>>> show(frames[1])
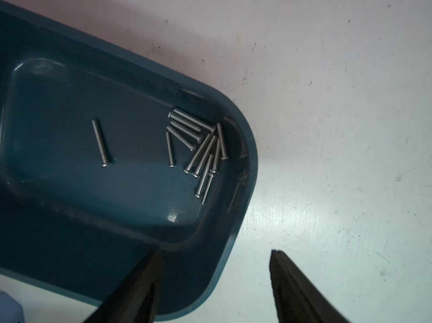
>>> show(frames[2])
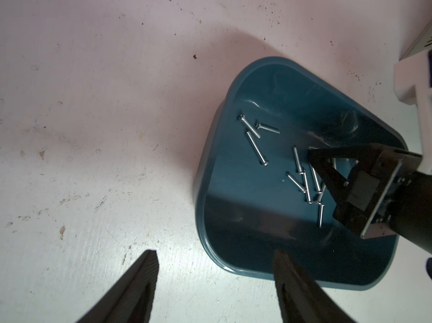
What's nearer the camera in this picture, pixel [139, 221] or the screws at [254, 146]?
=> pixel [139, 221]
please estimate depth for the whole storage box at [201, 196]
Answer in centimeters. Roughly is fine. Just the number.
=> 13
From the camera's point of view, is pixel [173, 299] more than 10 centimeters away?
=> yes
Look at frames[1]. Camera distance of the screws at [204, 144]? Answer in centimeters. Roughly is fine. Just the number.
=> 18
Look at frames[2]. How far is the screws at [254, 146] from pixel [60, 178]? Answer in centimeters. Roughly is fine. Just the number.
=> 19
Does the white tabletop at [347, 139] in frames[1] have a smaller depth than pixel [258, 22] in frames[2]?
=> yes
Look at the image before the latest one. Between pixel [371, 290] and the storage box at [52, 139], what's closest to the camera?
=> storage box at [52, 139]
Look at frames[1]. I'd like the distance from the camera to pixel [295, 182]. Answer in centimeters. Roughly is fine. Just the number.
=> 19
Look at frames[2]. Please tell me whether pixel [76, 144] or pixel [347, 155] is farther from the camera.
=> pixel [347, 155]
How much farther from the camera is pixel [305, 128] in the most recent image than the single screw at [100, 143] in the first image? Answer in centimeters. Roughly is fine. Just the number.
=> 6
